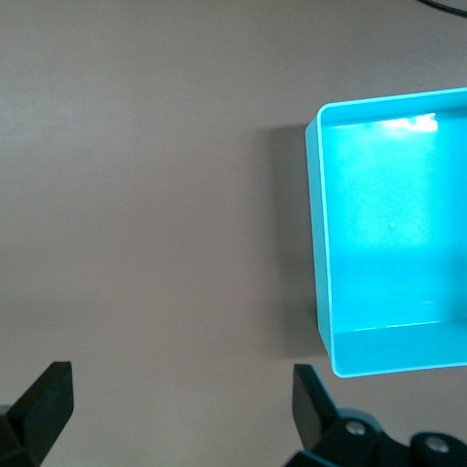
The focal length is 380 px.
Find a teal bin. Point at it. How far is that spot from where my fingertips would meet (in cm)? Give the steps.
Where the fingertips would meet: pixel (185, 372), depth ≈ 16.4 cm
Teal bin: pixel (414, 172), depth ≈ 51.0 cm
Ahead = object depth − fingertip depth = 51.0 − 16.4 = 34.6 cm
Right of the fingertips ≈ 29.0 cm
Down from the fingertips ≈ -14.5 cm
Distance = √(ahead² + right² + down²) = √(34.6² + 29.0² + (-14.5)²) = 47.4 cm
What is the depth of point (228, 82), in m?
0.50
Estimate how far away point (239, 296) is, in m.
0.55
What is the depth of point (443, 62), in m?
0.49
